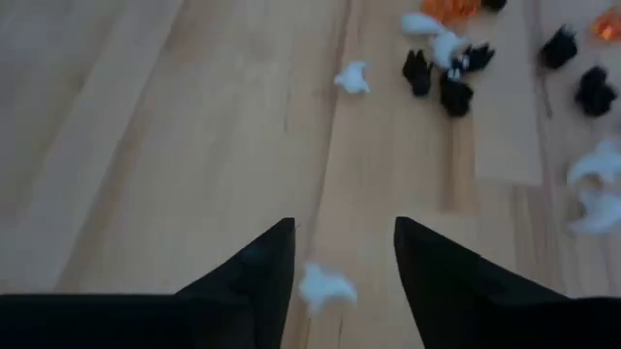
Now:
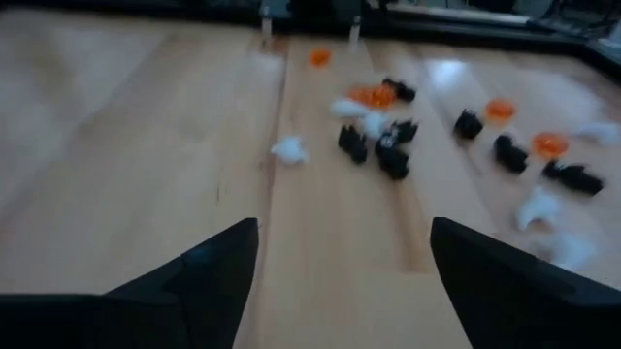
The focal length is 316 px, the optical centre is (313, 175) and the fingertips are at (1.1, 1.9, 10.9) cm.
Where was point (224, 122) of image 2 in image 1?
[290, 42]
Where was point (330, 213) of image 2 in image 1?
[383, 150]
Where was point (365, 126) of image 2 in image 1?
[435, 49]
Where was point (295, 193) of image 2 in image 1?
[353, 127]
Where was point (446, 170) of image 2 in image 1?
[512, 108]
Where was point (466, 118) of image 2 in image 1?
[560, 41]
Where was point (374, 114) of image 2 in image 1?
[448, 34]
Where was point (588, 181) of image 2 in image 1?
out of view
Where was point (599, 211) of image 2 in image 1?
out of view
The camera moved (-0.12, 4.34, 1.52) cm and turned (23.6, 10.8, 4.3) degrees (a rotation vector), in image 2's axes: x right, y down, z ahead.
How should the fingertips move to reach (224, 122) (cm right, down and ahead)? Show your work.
Same point in image 1: (290, 42)
Lens distortion: small
Without the rotation = (290, 42) rotated by (-23.6, -10.8, -4.3) degrees = (227, 182)
Shift in y = 182 - 122 = 60 px
Pixels from centre = 182 - 175 = 7 px
Depth = (focal length * move down - pixels from centre * move ahead) / shift = (316 * 4.34 - 7 * 1.52) / 60 = (1371.44 - 10.64) / 60 = 1360.8 / 60 = 22.7 cm
Right of the camera = (x - centre x) * depth / focal length = (224 - 313) * 22.7 / 316 = -6.4 cm
Down from the camera = (y - centre y) * depth / focal length = (122 - 175) * 22.7 / 316 = -3.8 cm
From the fingertips = (right, down, depth) - fingertips = (-6.4, -3.8, 22.7) - (1.1, 1.9, 10.9) = (-7.5, -5.7, 11.8) cm
Between the fingers? no
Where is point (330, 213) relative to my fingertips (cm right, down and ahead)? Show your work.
Same point in image 1: (383, 150)
Lens distortion: small
Without the rotation = (383, 150) rotated by (-23.6, -10.8, -4.3) degrees = (326, 280)
Shift in y = 280 - 213 = 67 px
Pixels from centre = 280 - 175 = 105 px
Depth = (focal length * move down - pixels from centre * move ahead) / shift = (316 * 4.34 - 105 * 1.52) / 67 = (1371.44 - 159.6) / 67 = 1211.84 / 67 = 18.1 cm
Right of the camera = (x - centre x) * depth / focal length = (330 - 313) * 18.1 / 316 = 1.0 cm
Down from the camera = (y - centre y) * depth / focal length = (213 - 175) * 18.1 / 316 = 2.2 cm
From the fingertips = (right, down, depth) - fingertips = (1.0, 2.2, 18.1) - (1.1, 1.9, 10.9) = (-0.1, 0.3, 7.2) cm
Between the fingers? no
